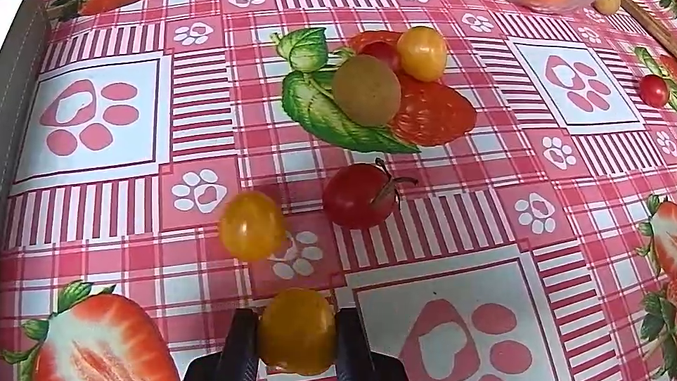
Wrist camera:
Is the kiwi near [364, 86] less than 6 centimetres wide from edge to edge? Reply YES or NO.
YES
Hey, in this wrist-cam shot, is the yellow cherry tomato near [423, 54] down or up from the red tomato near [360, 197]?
up
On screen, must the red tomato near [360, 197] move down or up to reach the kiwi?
up
